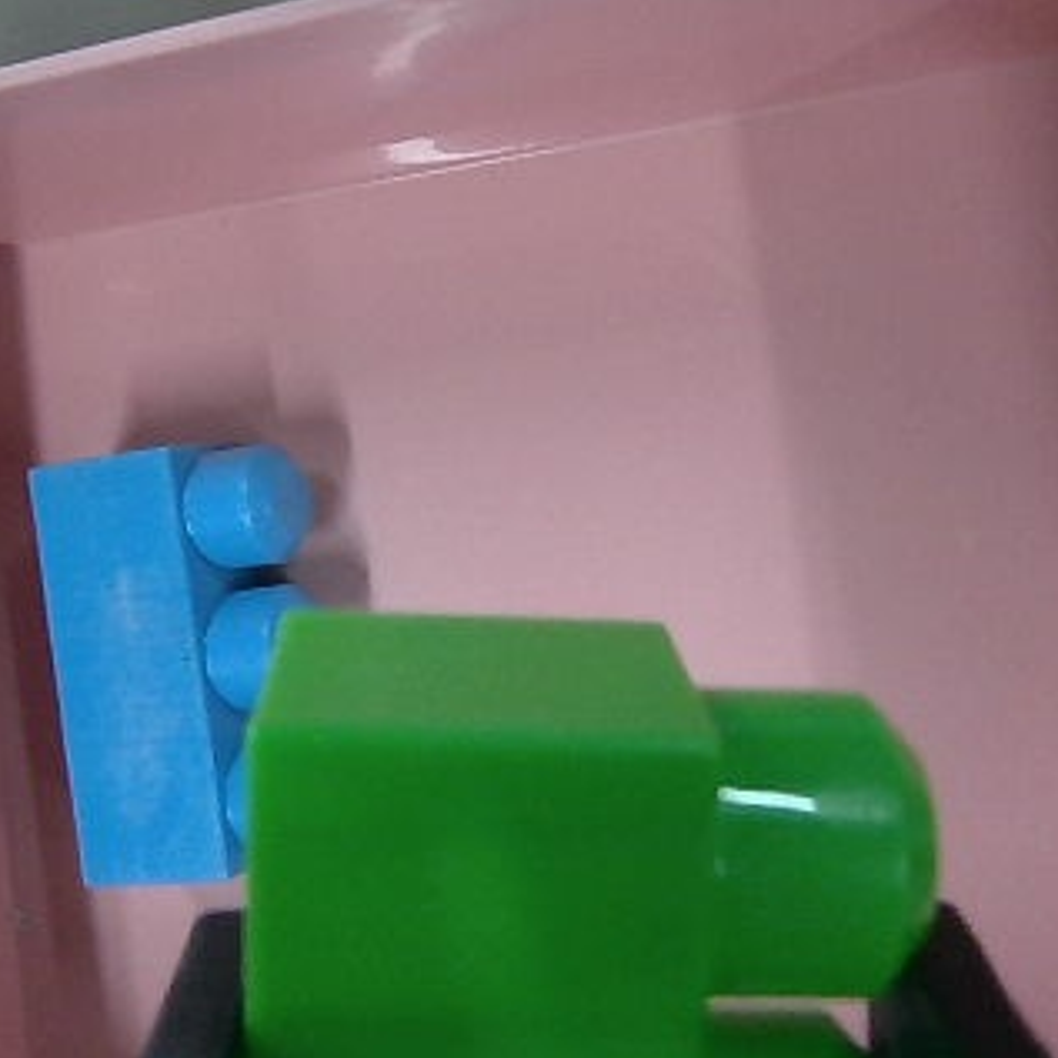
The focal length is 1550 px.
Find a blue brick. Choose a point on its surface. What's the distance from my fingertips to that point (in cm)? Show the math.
Where the fingertips would meet: at (568, 982), depth ≈ 16.0 cm
Blue brick: at (131, 522), depth ≈ 34.1 cm
Ahead = object depth − fingertip depth = 34.1 − 16.0 = 18.1 cm
Right of the fingertips ≈ -8.3 cm
Down from the fingertips ≈ -3.6 cm
Distance = √(ahead² + right² + down²) = √(18.1² + (-8.3)² + (-3.6)²) = 20.2 cm
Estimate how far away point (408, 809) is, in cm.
12.3
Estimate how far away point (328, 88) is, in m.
0.286
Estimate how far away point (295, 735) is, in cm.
12.3
